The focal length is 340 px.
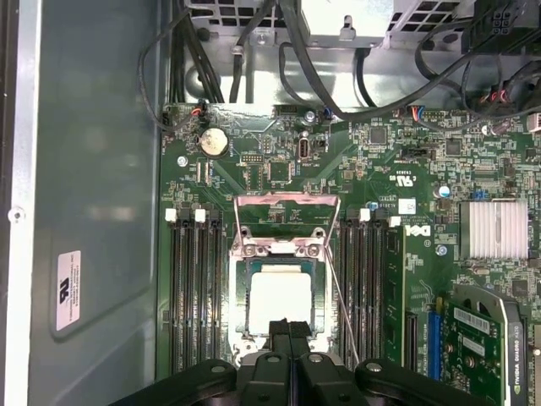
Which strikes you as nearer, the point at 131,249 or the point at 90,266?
the point at 90,266

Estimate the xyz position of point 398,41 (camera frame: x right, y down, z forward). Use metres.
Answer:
(0.104, -0.135, 0.270)

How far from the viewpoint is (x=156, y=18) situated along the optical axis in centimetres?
23.8

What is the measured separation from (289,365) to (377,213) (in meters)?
0.149

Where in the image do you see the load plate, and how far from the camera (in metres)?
(279, 247), 0.243 metres

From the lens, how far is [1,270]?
0.323 feet

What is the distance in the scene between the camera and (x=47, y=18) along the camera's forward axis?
0.110 meters

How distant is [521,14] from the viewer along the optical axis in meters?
0.168

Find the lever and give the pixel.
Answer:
(342, 304)

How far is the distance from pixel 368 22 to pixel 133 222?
17.5 centimetres

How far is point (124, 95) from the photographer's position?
18.6 cm

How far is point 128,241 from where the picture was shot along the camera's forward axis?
0.198 metres

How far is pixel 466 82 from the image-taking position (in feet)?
0.806

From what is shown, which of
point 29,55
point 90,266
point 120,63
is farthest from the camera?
point 120,63

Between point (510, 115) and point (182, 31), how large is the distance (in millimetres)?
261

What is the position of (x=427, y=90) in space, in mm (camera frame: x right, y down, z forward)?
(113, -85, 240)

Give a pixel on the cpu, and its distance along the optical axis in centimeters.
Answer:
[279, 299], 24.0 centimeters

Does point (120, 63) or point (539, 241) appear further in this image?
point (539, 241)

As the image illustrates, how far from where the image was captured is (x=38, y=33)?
10.5cm

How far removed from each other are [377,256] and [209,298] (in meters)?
0.128
